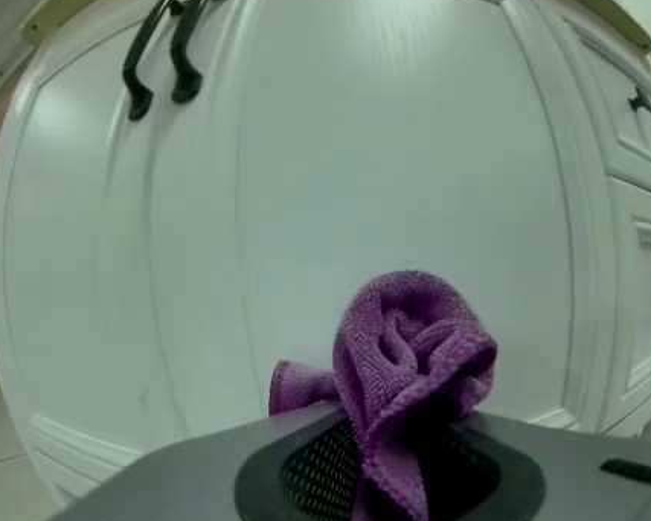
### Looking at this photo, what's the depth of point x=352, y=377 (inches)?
3 inches

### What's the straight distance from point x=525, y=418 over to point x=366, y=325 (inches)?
5 inches

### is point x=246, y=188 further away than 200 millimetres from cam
no

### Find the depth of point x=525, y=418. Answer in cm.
9 centimetres

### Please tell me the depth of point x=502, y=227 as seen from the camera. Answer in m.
0.10 metres

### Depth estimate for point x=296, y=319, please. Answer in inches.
4 inches

